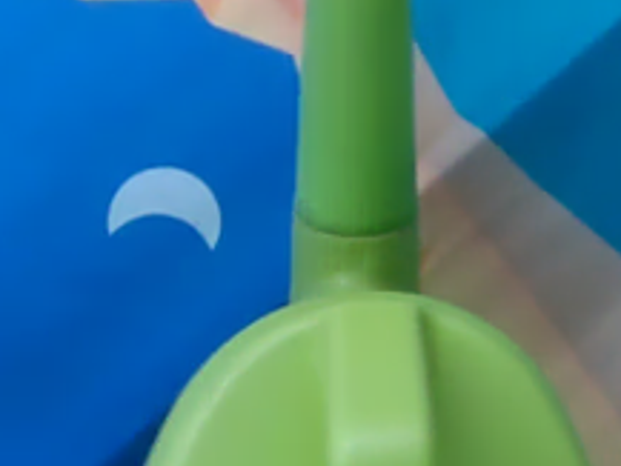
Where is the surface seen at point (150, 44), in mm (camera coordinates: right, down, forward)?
(-53, -62, 431)

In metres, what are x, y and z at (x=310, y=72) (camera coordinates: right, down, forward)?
(0.000, -0.042, 0.344)

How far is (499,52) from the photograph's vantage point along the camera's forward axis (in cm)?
43.2

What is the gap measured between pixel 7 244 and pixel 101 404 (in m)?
0.060

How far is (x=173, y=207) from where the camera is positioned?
0.425m

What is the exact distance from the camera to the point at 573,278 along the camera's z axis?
1.393 feet

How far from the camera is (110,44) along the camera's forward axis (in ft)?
1.413

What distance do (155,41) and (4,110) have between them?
2.12 inches

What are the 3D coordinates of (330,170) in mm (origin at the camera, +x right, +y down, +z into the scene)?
(5, -17, 351)

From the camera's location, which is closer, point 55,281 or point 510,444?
point 510,444

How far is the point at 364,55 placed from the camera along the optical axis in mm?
334

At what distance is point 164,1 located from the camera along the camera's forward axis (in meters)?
0.433

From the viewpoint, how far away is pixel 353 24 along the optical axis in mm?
331

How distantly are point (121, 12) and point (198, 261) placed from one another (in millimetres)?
86

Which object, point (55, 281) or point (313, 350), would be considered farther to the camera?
point (55, 281)

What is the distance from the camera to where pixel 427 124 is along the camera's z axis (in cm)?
42.9

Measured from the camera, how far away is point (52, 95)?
42.8 centimetres

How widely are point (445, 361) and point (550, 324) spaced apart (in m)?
0.200

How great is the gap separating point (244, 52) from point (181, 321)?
0.091 meters

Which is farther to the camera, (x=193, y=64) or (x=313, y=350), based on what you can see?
(x=193, y=64)

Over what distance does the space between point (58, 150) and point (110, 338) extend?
64mm
